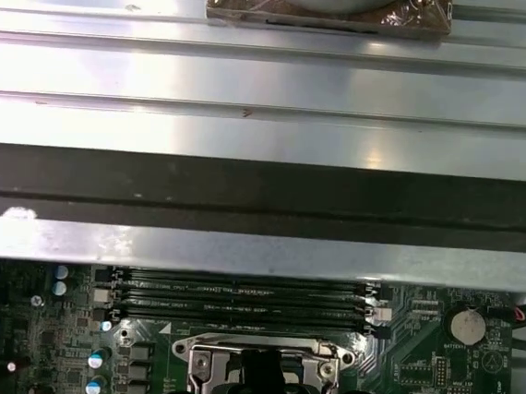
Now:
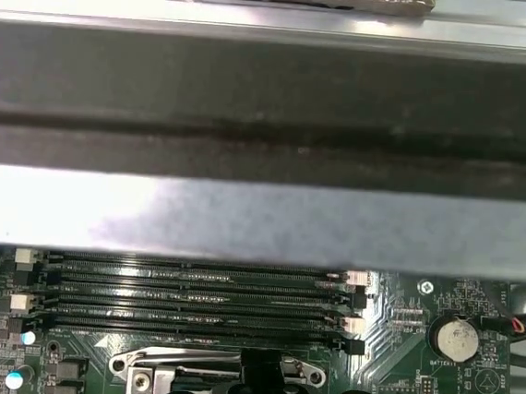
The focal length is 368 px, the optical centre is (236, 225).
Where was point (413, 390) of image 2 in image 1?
[429, 369]
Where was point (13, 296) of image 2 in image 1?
[95, 290]
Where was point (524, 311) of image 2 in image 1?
[525, 302]
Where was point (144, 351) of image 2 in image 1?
[202, 336]
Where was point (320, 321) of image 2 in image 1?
[352, 311]
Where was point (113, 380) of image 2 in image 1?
[176, 361]
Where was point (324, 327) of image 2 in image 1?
[354, 315]
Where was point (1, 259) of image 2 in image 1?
hidden
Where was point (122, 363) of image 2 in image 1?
[182, 346]
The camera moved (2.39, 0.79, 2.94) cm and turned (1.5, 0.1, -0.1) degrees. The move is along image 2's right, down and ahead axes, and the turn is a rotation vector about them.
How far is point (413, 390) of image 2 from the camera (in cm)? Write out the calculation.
Match in image 1: (429, 369)
Lens distortion: small
With the camera's turn undone = (429, 369) rotated by (-1.5, -0.1, 0.1) degrees = (430, 380)
Shift in x = 430 - 413 = 17 px
Pixels from centre = 430 - 236 = 194 px
Depth = (focal length × move right - pixels from centre × move ahead) / shift = (368 × 2.39 - 194 × 2.94) / 17 = (879.52 - 570.36) / 17 = 309.16 / 17 = 18.2 cm
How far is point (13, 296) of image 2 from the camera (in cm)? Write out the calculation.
Match in image 1: (95, 290)
Lens distortion: small
With the camera's turn undone = (95, 290) rotated by (-1.5, -0.1, 0.1) degrees = (93, 300)
Shift in x = 93 - 13 = 80 px
Pixels from centre = 93 - 236 = -143 px
Depth = (focal length × move right - pixels from centre × move ahead) / shift = (368 × 2.39 - (-143) × 2.94) / 80 = (879.52 - (-420.42)) / 80 = 1299.94 / 80 = 16.2 cm
